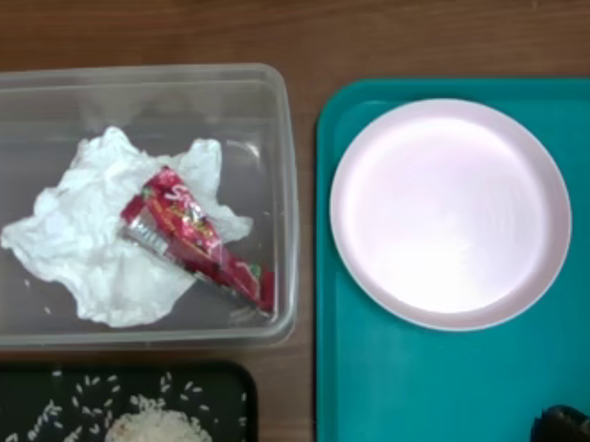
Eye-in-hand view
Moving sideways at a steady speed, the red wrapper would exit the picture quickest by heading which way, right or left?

left

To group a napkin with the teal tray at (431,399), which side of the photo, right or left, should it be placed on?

right

